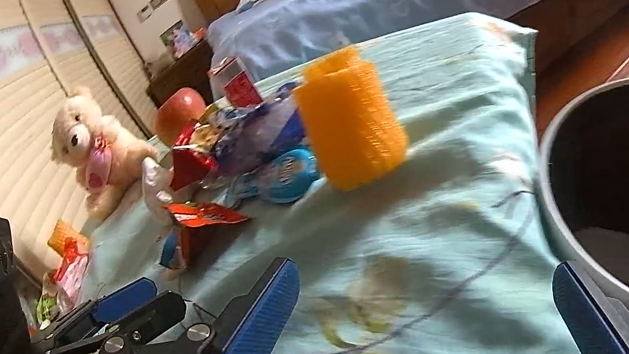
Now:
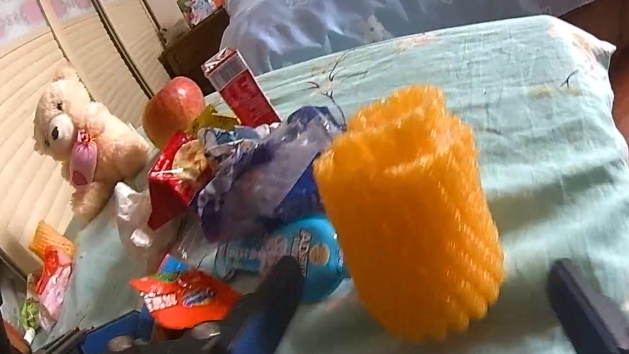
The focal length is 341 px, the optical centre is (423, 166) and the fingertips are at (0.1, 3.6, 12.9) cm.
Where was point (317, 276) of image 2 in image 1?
[296, 179]
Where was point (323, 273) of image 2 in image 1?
[301, 176]
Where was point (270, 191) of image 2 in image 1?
[267, 134]
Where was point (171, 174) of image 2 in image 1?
[189, 148]
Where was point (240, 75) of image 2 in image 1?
[239, 75]
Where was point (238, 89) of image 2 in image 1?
[238, 85]
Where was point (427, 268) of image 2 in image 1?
[351, 132]
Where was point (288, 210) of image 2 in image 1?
[279, 147]
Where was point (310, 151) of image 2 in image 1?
[293, 106]
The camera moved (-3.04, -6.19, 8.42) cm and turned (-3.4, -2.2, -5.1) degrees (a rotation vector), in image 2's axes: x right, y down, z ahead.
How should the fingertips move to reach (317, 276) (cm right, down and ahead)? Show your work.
Match in image 1: (296, 179)
Lens distortion: small
Corrected for the turn = (296, 179) rotated by (3.4, 2.2, 5.1) degrees = (311, 148)
Disparity in y = 148 - 276 = -128 px
Pixels from centre = 148 - 166 = -18 px
Depth = (focal length * move down - pixels from centre * move ahead) / disparity = (341 * (-6.19) - (-18) * 8.42) / (-128) = (-2110.79 - (-151.56)) / (-128) = -1959.23 / (-128) = 15.3 cm
Right of the camera: about -5.1 cm
Down from the camera: about 5.3 cm
From the fingertips = (right, down, depth) - fingertips = (-5.1, 5.3, 15.3) - (0.1, 3.6, 12.9) = (-5.2, 1.7, 2.4) cm
If I closed now, would that point be between the fingertips? no
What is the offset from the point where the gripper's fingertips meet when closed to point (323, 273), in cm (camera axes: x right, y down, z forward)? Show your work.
Match in image 1: (301, 176)
Lens distortion: small
Corrected for the turn = (301, 176) rotated by (3.4, 2.2, 5.1) degrees = (316, 146)
Disparity in y = 146 - 273 = -127 px
Pixels from centre = 146 - 166 = -20 px
Depth = (focal length * move down - pixels from centre * move ahead) / disparity = (341 * (-6.19) - (-20) * 8.42) / (-127) = (-2110.79 - (-168.4)) / (-127) = -1942.39 / (-127) = 15.3 cm
Right of the camera: about -4.8 cm
Down from the camera: about 5.1 cm
From the fingertips = (right, down, depth) - fingertips = (-4.8, 5.1, 15.3) - (0.1, 3.6, 12.9) = (-4.9, 1.5, 2.4) cm
If I closed now, would that point be between the fingertips? no
